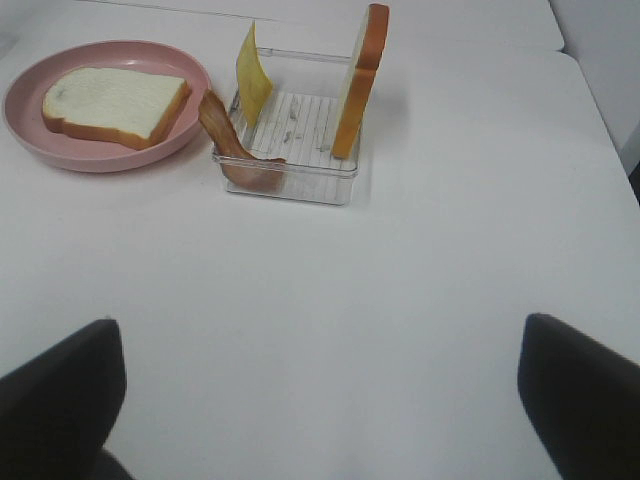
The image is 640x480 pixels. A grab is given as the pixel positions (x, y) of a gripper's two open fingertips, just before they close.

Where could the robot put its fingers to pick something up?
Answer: [[180, 132], [252, 127]]

